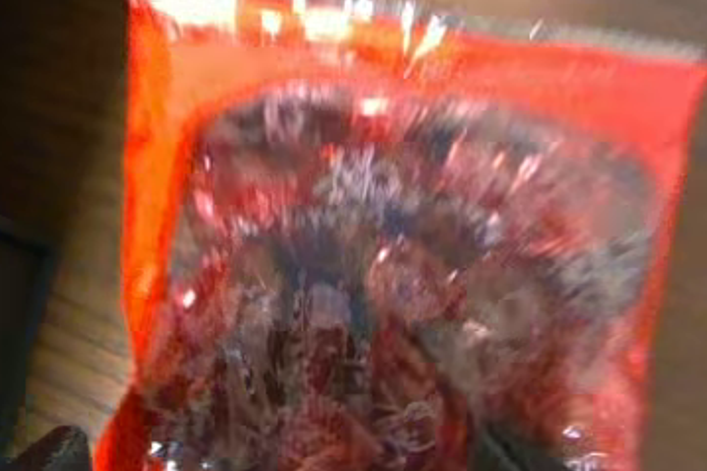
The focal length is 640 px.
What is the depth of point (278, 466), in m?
0.101
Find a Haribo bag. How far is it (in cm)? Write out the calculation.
Pixel: (406, 164)
Edge pixels: (122, 277), (654, 317)
Span in pixels = √((654 - 122)² + (317 - 277)²) = 534 px
Physical span ≈ 9.0 cm
Depth = focal length × physical span / span in pixels = 640 × 9.0 / 534 = 10.8 cm
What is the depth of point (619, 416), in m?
0.102
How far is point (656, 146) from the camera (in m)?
0.108
